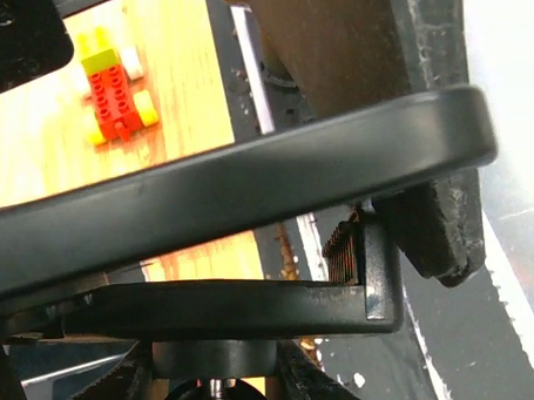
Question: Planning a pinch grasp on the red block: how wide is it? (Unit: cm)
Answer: It measures about 3.2 cm.

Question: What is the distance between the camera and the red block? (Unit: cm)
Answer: The camera is 41.6 cm from the red block.

